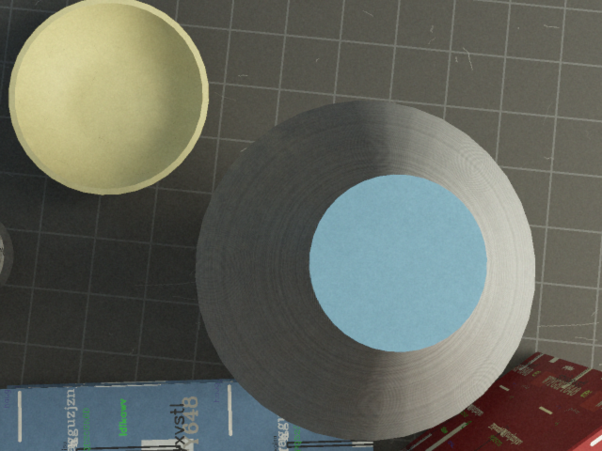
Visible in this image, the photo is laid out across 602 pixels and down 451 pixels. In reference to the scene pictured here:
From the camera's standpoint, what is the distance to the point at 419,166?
188mm

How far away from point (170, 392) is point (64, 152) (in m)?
0.134

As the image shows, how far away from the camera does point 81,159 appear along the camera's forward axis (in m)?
0.452

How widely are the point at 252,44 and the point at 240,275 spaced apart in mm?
286

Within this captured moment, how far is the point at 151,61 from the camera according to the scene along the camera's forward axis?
46.0 centimetres

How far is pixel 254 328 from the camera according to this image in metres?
0.200

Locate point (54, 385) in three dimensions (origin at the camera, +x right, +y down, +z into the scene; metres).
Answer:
(-0.128, 0.083, 0.454)

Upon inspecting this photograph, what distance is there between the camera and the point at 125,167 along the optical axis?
17.79 inches

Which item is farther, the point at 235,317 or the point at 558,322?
the point at 558,322

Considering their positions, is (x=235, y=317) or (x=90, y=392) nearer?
(x=235, y=317)

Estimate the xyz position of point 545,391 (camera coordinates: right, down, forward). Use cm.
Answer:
(10.7, 7.2, 38.2)

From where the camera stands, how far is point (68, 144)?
45.4 cm

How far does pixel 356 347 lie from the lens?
175 mm

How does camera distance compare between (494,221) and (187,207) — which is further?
(187,207)

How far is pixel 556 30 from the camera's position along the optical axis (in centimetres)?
46.6

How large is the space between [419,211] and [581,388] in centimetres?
23.5

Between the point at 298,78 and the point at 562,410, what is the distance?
219 mm
